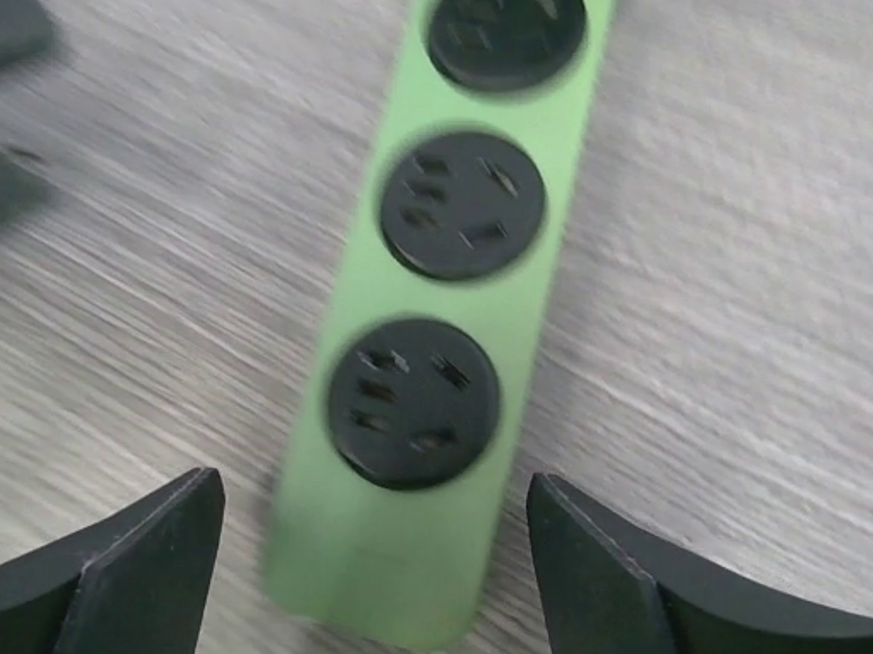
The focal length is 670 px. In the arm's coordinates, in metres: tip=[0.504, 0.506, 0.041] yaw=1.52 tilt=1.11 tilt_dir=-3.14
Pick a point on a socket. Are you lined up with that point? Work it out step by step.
Socket: pixel (462, 204)
Where the gripper would land, going straight down: (371, 489)
Error right in the image: about 0.021 m
Error up in the image: about 0.058 m
Image right, in the arm's axes = (cos(yaw), sin(yaw)) = (cos(1.52), sin(1.52)) = (0.051, 0.999)
Image up, in the arm's axes = (-sin(yaw), cos(yaw)) = (-0.999, 0.051)
Move = error right * image right + error up * image up = 0.021 * (0.051, 0.999) + 0.058 * (-0.999, 0.051) = (-0.057, 0.024) m
New position = tip + move = (0.504, 0.506) + (-0.057, 0.024) = (0.447, 0.530) m
Distance to move = sqrt((-0.057)^2 + 0.024^2) = 0.062 m
Lined up (within 0.02 m)? 0.062 >= 0.02, so no
